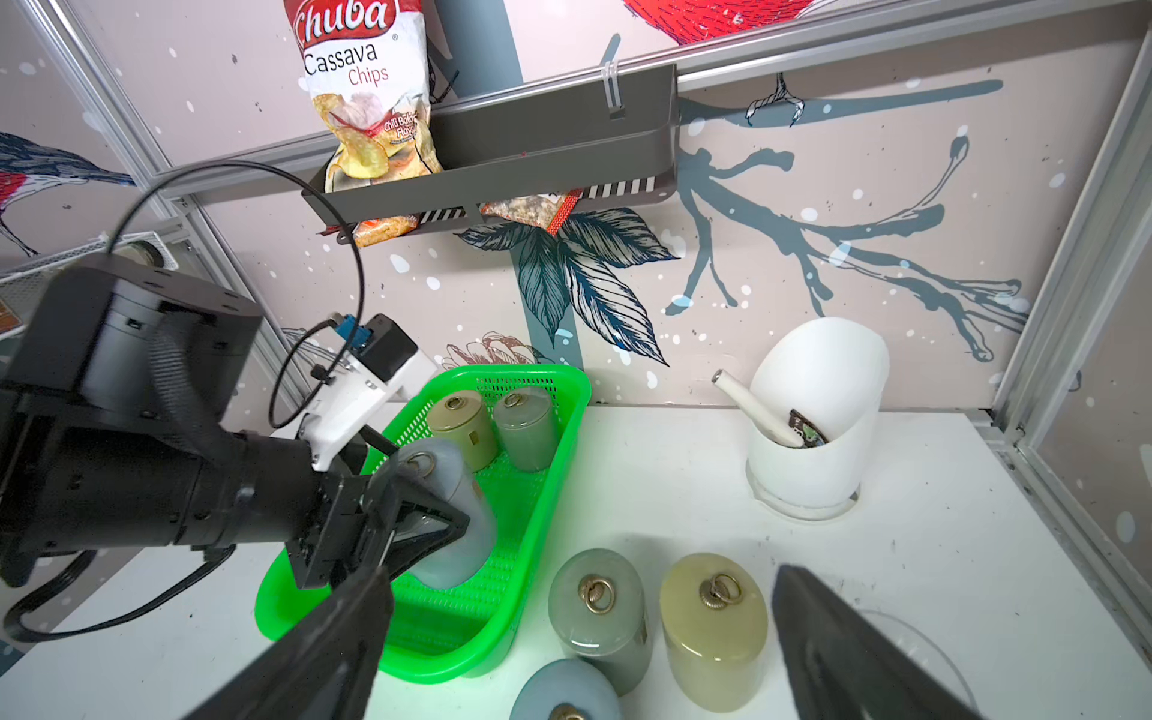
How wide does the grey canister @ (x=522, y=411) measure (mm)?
75
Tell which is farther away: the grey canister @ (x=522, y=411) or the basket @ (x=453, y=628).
grey canister
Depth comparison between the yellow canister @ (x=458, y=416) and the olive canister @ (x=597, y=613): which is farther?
yellow canister
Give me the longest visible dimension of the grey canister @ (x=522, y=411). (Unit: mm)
108
